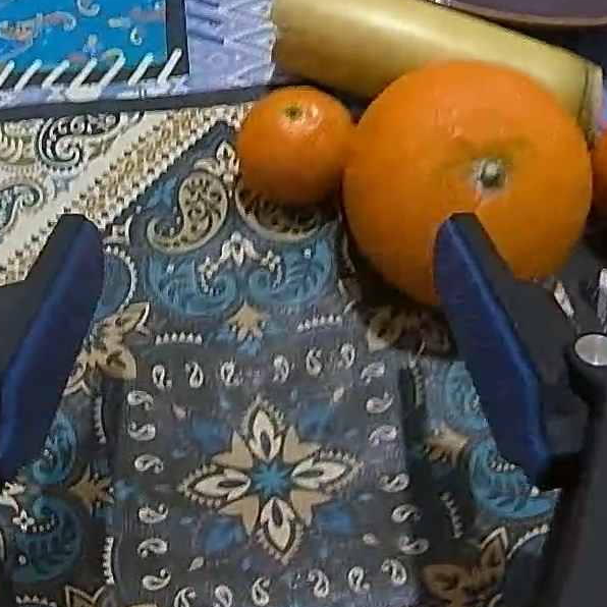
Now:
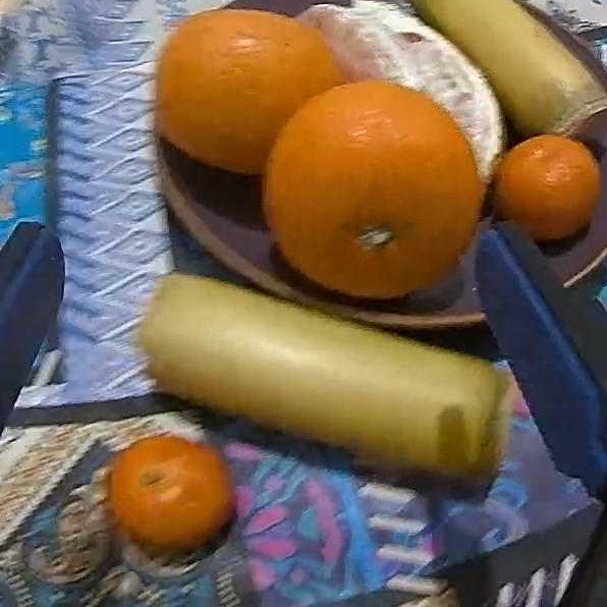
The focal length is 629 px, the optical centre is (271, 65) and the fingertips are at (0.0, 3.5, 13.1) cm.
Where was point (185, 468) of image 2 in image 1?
[321, 109]
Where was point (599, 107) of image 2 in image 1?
out of view
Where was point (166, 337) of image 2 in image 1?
[296, 5]
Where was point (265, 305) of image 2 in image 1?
out of view
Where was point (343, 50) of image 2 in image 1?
out of view
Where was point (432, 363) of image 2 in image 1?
[526, 47]
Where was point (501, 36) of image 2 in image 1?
out of view
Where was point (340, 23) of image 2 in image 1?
out of view
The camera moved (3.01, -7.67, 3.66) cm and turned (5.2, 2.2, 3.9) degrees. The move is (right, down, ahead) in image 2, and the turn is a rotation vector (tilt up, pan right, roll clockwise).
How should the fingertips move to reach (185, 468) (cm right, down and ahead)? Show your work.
Match in image 1: (321, 109)
Lens distortion: too large to triangulate
Depth ≈ 13.4 cm
Right of the camera ≈ -2.2 cm
Down from the camera ≈ 10.2 cm
Offset = (right, down, depth) - fingertips = (-2.2, 10.2, 13.4) - (0.0, 3.5, 13.1) = (-2.2, 6.7, 0.3) cm
Between the fingers? no
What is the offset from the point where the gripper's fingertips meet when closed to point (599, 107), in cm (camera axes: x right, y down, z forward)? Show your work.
Match in image 1: out of view, so can't triangulate
Depth ≈ 21.1 cm
Right of the camera ≈ 12.2 cm
Down from the camera ≈ 1.6 cm
Offset = (right, down, depth) - fingertips = (12.2, 1.6, 21.1) - (0.0, 3.5, 13.1) = (12.2, -1.9, 8.0) cm
Between the fingers? no
